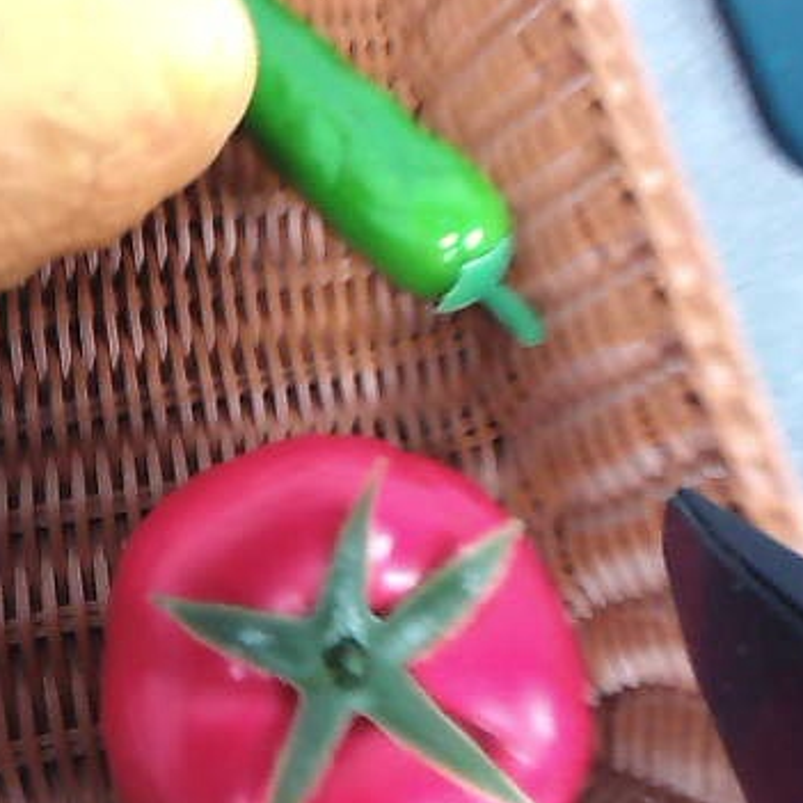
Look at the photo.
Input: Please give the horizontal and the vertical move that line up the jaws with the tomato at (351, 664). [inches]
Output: Right: 0.1 inches, then down: 1.4 inches.
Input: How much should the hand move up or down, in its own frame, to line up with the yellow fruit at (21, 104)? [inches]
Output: Up: 1.3 inches.
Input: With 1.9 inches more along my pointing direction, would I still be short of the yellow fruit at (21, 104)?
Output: Yes.
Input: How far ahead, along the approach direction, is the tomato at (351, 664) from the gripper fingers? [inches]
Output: 0.7 inches.
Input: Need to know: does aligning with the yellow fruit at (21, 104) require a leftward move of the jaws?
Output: Yes.
